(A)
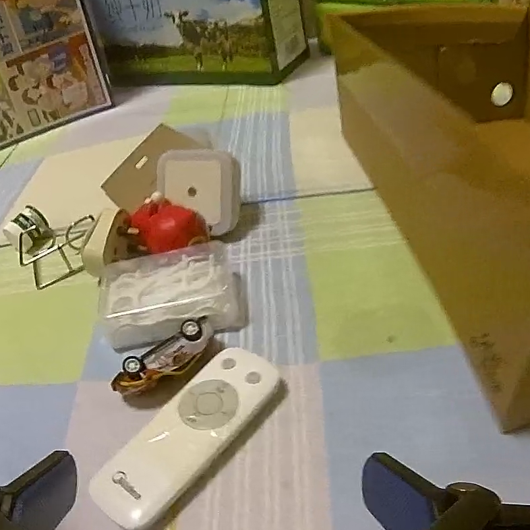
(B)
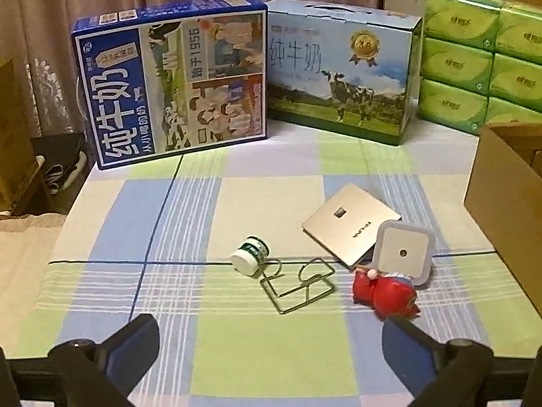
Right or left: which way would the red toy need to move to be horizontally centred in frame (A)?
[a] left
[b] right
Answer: [b] right
